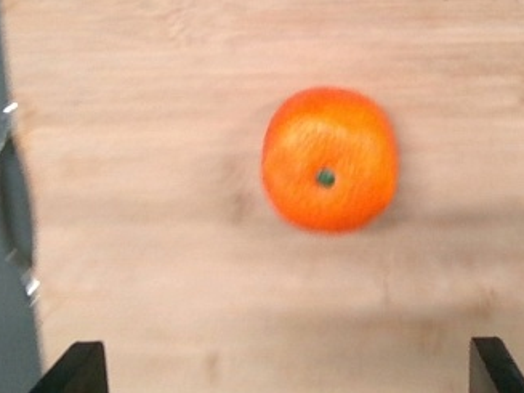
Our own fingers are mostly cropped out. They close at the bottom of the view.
hmm, the board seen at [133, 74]... left of my hand or right?
Left
What's the camera's distance to the board, in cm?
32.1 cm
Current distance from fingertips to the orange, in cm?
11.8 cm
